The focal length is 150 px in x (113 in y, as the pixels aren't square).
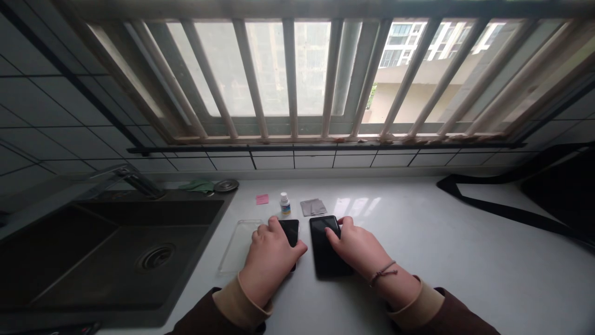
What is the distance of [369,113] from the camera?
2.717m

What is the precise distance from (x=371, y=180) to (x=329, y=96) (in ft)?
1.385

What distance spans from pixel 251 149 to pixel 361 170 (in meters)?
0.431

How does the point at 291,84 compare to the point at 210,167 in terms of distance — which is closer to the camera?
the point at 291,84

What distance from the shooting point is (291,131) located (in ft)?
1.604

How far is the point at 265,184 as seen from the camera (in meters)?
0.582

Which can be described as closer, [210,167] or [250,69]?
[250,69]

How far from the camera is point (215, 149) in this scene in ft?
1.669

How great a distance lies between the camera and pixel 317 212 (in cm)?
45.5

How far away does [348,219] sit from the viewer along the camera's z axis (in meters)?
0.373

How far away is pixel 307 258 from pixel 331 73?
586mm

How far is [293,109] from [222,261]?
536 millimetres

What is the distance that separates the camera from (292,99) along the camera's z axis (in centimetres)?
40.7

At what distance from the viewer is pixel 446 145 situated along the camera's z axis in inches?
20.70

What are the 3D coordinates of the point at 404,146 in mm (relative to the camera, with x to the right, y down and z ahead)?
(360, -100, 525)

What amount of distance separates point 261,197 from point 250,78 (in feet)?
1.485

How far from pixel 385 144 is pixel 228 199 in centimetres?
59.6

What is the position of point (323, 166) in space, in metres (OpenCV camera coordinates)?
(0.082, -0.011, 0.576)

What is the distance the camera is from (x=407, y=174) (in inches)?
23.53

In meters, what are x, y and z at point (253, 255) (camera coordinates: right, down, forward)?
(-0.091, 0.217, 0.277)
